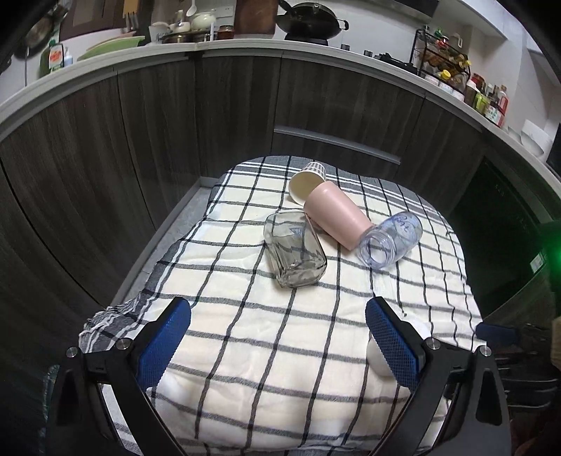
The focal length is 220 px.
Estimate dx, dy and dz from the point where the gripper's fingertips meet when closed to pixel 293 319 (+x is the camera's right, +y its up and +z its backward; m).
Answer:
(0.020, -0.068, -0.132)

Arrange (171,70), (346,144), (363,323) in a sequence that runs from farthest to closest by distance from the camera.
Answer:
(346,144) → (171,70) → (363,323)

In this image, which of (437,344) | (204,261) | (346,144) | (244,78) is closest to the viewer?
(437,344)

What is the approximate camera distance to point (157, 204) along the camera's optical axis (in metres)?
0.79

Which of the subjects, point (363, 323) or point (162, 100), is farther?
point (162, 100)

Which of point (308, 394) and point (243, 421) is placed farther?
point (308, 394)

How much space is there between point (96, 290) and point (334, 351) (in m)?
0.71

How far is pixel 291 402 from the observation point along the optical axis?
0.19 metres

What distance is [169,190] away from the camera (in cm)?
85.6

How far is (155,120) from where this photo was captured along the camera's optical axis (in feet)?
1.99

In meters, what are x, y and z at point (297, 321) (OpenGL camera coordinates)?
(0.024, -0.106, -0.260)

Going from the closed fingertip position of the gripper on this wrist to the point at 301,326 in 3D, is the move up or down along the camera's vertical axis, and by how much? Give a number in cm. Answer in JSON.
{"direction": "down", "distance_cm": 7.6}

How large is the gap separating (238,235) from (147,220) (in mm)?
614

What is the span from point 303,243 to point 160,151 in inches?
29.02

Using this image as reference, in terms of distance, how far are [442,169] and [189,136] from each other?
1223 millimetres

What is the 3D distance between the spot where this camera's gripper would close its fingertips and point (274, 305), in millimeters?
151

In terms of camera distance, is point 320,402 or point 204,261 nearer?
point 320,402

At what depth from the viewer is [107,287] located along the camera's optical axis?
21.64 inches

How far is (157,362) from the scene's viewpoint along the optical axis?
0.07 metres

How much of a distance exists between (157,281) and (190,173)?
889 millimetres

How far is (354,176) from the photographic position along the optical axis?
0.52 m

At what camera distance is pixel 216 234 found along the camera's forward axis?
0.34 m

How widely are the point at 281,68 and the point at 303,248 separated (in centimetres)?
78.0

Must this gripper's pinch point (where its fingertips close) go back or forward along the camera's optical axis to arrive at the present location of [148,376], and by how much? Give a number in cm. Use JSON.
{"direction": "back", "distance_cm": 7.2}

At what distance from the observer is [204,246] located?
0.32 m

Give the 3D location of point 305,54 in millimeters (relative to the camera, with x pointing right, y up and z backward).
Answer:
(101, 700, -589)

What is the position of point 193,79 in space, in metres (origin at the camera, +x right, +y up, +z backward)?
(-0.379, 0.710, -0.708)
